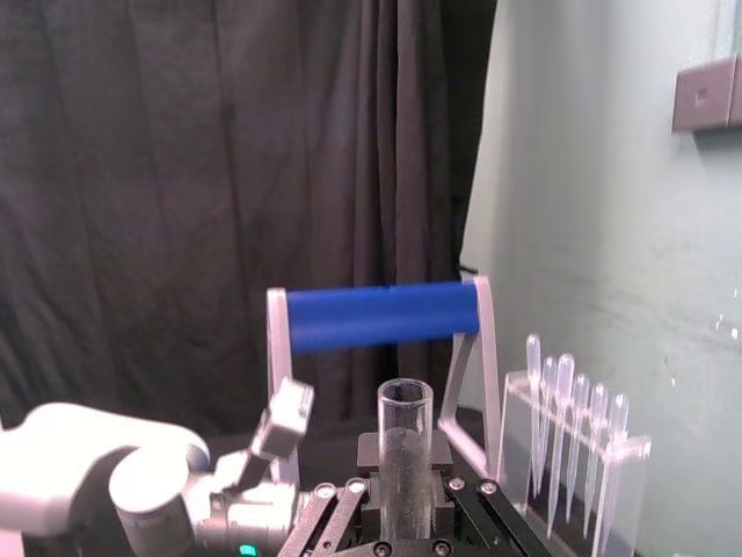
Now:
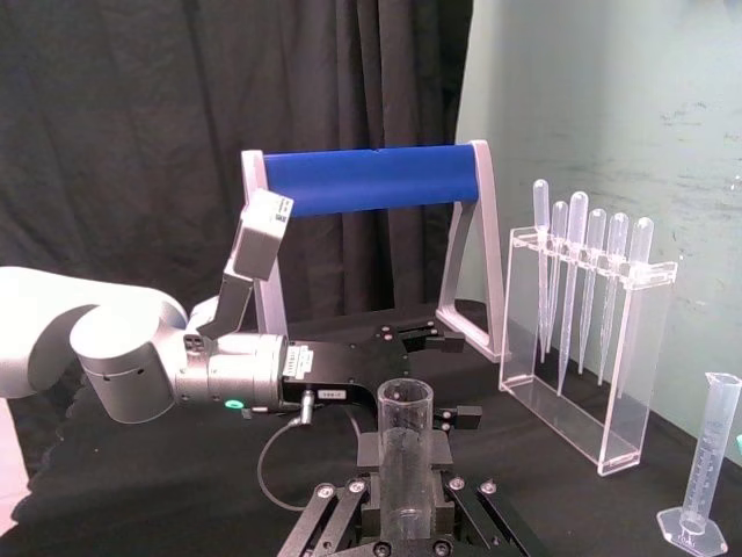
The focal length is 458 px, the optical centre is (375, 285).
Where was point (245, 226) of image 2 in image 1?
[273, 421]
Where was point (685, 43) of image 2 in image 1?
[669, 190]
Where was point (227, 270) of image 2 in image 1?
[255, 448]
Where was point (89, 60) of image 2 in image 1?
[132, 159]
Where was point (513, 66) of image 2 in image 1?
[517, 179]
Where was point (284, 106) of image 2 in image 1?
[304, 207]
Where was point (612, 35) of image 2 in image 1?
[605, 170]
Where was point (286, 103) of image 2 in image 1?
[307, 205]
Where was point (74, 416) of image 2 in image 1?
[92, 527]
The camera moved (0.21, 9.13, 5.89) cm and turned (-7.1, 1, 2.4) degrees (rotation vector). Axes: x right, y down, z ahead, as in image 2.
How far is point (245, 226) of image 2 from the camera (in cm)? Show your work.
Match in image 1: (273, 421)
Lens distortion: small
Without the rotation = (273, 421) rotated by (7.1, -1, -2.4) degrees = (272, 366)
Disparity in y = 366 − 226 = 140 px
Pixels from centre = 366 − 285 = 81 px
Depth = (focal length × move down − pixels from centre × move ahead) / disparity = (458 × 9.13 − 81 × 5.89) / 140 = (4181.54 − 477.09) / 140 = 3704.45 / 140 = 26.5 cm
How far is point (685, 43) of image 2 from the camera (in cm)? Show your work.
Match in image 1: (669, 190)
Lens distortion: small
Without the rotation = (669, 190) rotated by (7.1, -1, -2.4) degrees = (663, 118)
Disparity in y = 118 − 43 = 75 px
Pixels from centre = 118 − 285 = -167 px
Depth = (focal length × move down − pixels from centre × move ahead) / disparity = (458 × 9.13 − (-167) × 5.89) / 75 = (4181.54 − (-983.63)) / 75 = 5165.17 / 75 = 68.9 cm
